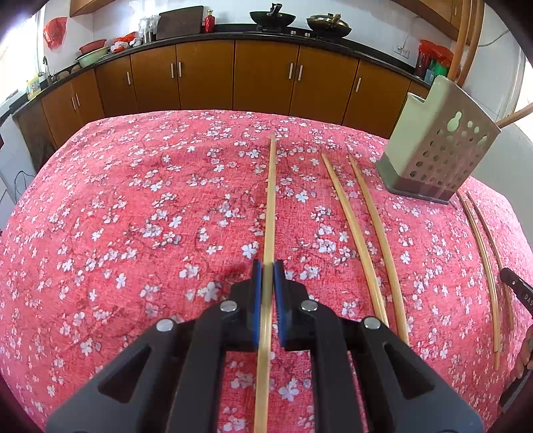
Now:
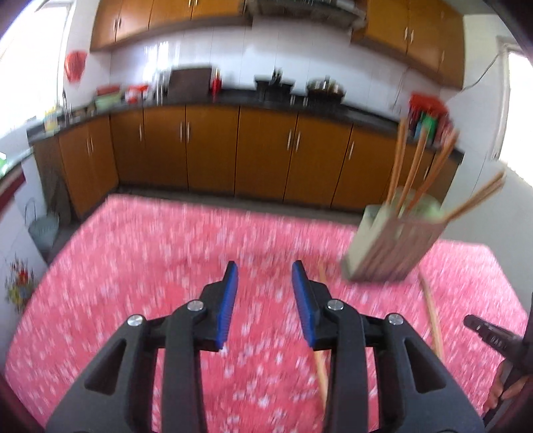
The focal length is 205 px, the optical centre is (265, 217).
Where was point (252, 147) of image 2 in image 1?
[250, 79]
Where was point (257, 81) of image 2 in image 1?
[253, 15]
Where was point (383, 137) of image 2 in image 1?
[393, 73]
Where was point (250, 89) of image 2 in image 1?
[246, 24]
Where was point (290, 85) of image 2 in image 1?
[291, 17]
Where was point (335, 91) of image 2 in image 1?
[341, 23]
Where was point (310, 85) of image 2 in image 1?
[312, 17]
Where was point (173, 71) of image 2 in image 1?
[161, 14]
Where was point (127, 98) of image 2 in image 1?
[113, 49]
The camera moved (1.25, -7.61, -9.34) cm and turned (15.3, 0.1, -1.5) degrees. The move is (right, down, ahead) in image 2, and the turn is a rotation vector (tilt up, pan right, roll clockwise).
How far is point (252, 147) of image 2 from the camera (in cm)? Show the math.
Same point in image 1: (250, 79)
Lens distortion: too large to triangulate
Depth ~ 136.7 cm
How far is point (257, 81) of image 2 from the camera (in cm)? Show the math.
Same point in image 1: (253, 15)
Lens distortion: too large to triangulate
Depth ~ 127.3 cm
